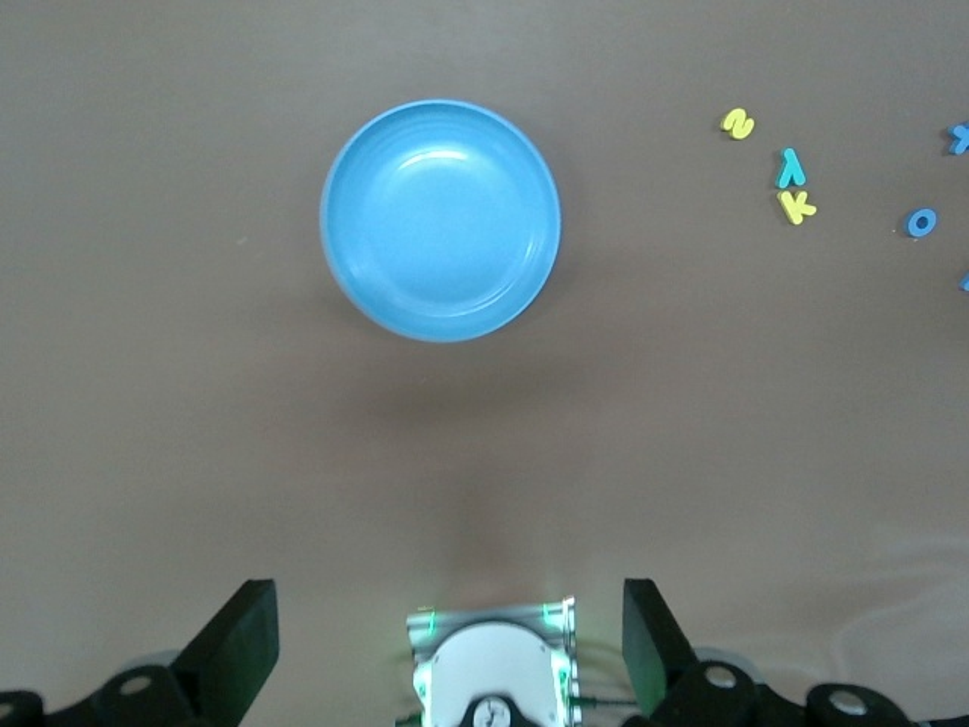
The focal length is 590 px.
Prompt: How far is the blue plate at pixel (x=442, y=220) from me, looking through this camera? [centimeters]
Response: About 49.9 cm.

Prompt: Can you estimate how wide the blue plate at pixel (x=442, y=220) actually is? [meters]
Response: It's about 0.196 m across.

